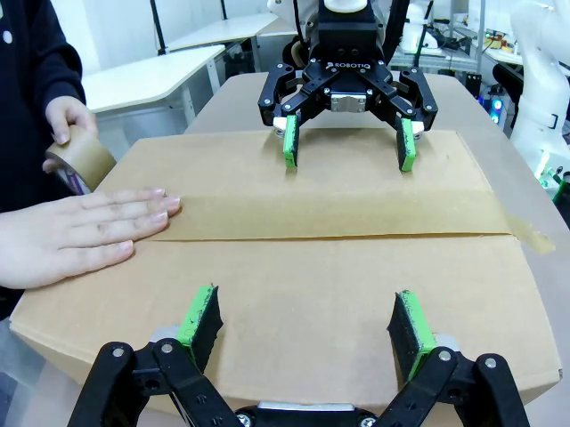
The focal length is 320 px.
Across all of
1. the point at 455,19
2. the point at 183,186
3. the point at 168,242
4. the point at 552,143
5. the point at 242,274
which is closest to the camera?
the point at 242,274

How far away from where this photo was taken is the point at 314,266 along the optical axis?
0.17m

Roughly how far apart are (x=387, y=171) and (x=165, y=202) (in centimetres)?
17.4

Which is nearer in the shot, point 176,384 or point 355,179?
point 176,384

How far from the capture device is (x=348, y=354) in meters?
0.13

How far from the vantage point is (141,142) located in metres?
0.34

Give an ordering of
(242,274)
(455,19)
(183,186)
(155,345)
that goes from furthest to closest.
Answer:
(455,19)
(183,186)
(242,274)
(155,345)

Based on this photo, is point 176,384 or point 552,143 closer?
point 176,384

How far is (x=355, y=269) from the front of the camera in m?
0.17

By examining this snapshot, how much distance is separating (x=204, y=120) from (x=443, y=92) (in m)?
0.51

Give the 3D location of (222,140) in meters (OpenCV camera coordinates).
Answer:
(-0.062, -0.076, 0.305)

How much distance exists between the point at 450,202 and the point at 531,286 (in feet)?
0.28

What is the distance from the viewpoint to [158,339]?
0.342ft

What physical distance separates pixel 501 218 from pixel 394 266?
9.2 centimetres

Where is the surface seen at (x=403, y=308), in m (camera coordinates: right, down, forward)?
(0.046, 0.035, 0.118)

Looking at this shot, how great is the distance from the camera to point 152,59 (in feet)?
4.12

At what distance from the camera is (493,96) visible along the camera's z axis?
1669mm

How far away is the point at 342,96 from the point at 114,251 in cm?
21.5

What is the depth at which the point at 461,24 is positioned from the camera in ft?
5.74

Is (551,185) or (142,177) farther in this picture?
(551,185)

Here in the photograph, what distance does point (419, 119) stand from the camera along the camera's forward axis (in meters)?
0.25

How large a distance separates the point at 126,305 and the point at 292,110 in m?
0.19

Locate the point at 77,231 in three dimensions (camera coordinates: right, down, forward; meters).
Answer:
(-0.150, 0.010, 0.200)
